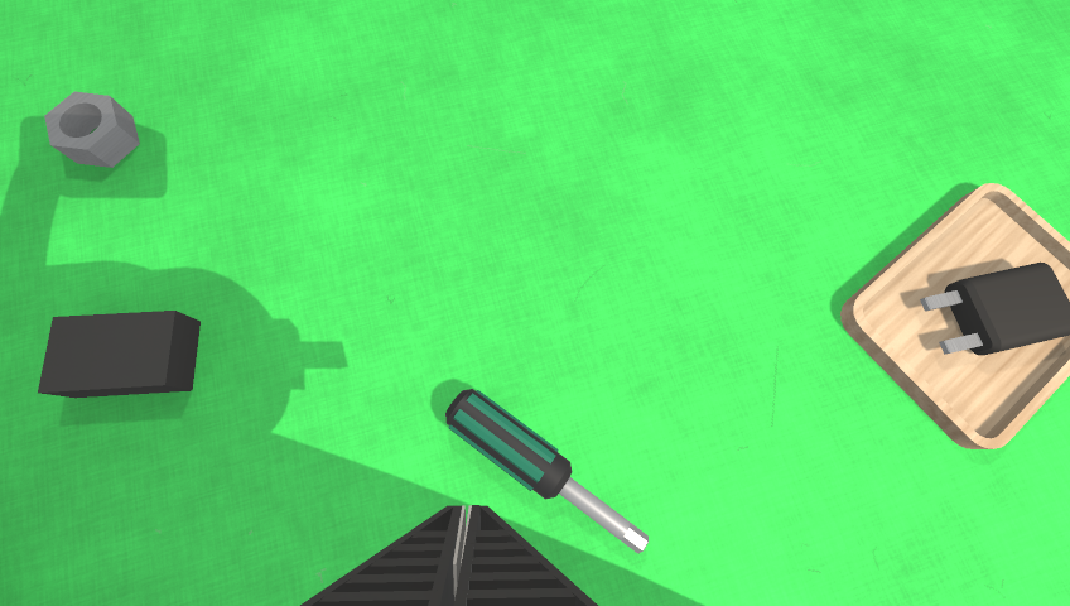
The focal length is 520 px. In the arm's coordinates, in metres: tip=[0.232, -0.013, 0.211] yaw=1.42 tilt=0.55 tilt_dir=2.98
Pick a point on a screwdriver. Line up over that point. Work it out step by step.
Screwdriver: at (531, 461)
Spot straight below the gripper: (495, 489)
Error right in the picture ~ 0.016 m
Error up in the picture ~ 0.013 m
Picture right, in the arm's axes = (cos(yaw), sin(yaw)) = (cos(1.42), sin(1.42)) = (0.150, 0.989)
Picture up, in the arm's axes = (-sin(yaw), cos(yaw)) = (-0.989, 0.150)
Move = error right * picture right + error up * picture up = 0.016 * (0.150, 0.989) + 0.013 * (-0.989, 0.150) = (-0.010, 0.018) m
Goal = tip + move = (0.232, -0.013) + (-0.010, 0.018) = (0.222, 0.005) m
Length of the move = sqrt((-0.010)**2 + 0.018**2) = 0.021 m
Lined up already (within 0.02 m)? 0.021 >= 0.02, so no
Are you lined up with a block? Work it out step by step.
Block: at (120, 354)
Spot straight below the gripper: (495, 489)
Error right in the picture ~ -0.163 m
Error up in the picture ~ 0.059 m
Picture right, in the arm's axes = (cos(yaw), sin(yaw)) = (cos(1.42), sin(1.42)) = (0.150, 0.989)
Picture up, in the arm's axes = (-sin(yaw), cos(yaw)) = (-0.989, 0.150)
Move = error right * picture right + error up * picture up = -0.163 * (0.150, 0.989) + 0.059 * (-0.989, 0.150) = (-0.083, -0.152) m
Goal = tip + move = (0.232, -0.013) + (-0.083, -0.152) = (0.149, -0.165) m
Length of the move = sqrt((-0.083)**2 + (-0.152)**2) = 0.173 m
Lined up (within 0.02 m)? 0.173 >= 0.02, so no
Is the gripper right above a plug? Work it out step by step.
Plug: at (1005, 309)
Spot straight below the gripper: (495, 489)
Error right in the picture ~ 0.241 m
Error up in the picture ~ 0.078 m
Picture right, in the arm's axes = (cos(yaw), sin(yaw)) = (cos(1.42), sin(1.42)) = (0.150, 0.989)
Picture up, in the arm's axes = (-sin(yaw), cos(yaw)) = (-0.989, 0.150)
Move = error right * picture right + error up * picture up = 0.241 * (0.150, 0.989) + 0.078 * (-0.989, 0.150) = (-0.041, 0.250) m
Goal = tip + move = (0.232, -0.013) + (-0.041, 0.250) = (0.191, 0.237) m
Length of the move = sqrt((-0.041)**2 + 0.250**2) = 0.253 m
Lined up (within 0.02 m)? 0.253 >= 0.02, so no
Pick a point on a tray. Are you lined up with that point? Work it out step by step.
Tray: at (914, 335)
Spot straight below the gripper: (495, 489)
Error right in the picture ~ 0.209 m
Error up in the picture ~ 0.070 m
Picture right, in the arm's axes = (cos(yaw), sin(yaw)) = (cos(1.42), sin(1.42)) = (0.150, 0.989)
Picture up, in the arm's axes = (-sin(yaw), cos(yaw)) = (-0.989, 0.150)
Move = error right * picture right + error up * picture up = 0.209 * (0.150, 0.989) + 0.070 * (-0.989, 0.150) = (-0.038, 0.217) m
Goal = tip + move = (0.232, -0.013) + (-0.038, 0.217) = (0.194, 0.204) m
Length of the move = sqrt((-0.038)**2 + 0.217**2) = 0.220 m
Lined up (within 0.02 m)? 0.220 >= 0.02, so no
